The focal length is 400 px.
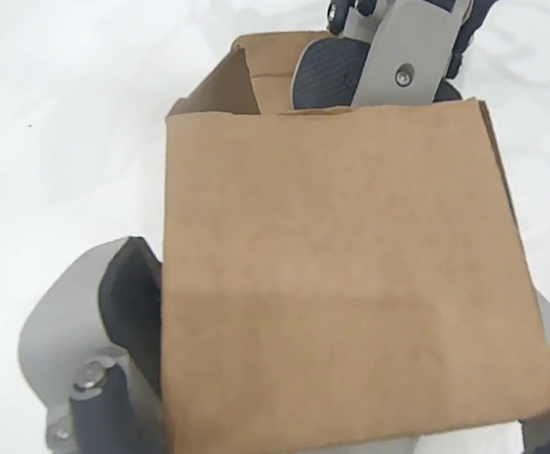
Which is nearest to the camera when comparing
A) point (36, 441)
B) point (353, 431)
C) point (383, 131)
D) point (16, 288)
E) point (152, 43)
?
point (353, 431)

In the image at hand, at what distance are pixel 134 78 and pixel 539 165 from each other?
0.703 feet

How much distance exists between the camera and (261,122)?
105mm

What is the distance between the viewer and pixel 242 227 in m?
0.092

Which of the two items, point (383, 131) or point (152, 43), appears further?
point (152, 43)

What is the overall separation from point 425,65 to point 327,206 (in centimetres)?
4.9

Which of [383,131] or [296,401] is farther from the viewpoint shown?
[383,131]

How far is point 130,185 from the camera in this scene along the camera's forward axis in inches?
7.72

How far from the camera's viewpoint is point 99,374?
8.1cm

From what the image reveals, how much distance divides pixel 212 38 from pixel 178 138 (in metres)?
0.152

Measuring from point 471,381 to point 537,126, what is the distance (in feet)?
0.597

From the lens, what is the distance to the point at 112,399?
0.076m

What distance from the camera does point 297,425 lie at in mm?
74

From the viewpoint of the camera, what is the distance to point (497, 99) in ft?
0.672

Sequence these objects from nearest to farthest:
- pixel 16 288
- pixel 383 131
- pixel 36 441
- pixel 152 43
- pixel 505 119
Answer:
pixel 383 131 → pixel 36 441 → pixel 16 288 → pixel 505 119 → pixel 152 43

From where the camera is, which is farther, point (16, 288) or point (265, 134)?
point (16, 288)

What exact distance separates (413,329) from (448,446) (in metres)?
0.094

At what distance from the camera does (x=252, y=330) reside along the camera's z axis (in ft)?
0.265

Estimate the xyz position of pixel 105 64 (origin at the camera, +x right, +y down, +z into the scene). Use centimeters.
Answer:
(-8.8, -8.5, 22.9)

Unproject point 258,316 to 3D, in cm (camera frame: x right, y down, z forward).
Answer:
(-0.3, 1.8, 8.2)

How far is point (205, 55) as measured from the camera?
0.746 ft

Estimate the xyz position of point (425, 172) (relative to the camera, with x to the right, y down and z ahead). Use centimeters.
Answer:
(3.6, -1.3, 9.3)

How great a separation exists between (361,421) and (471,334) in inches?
1.13
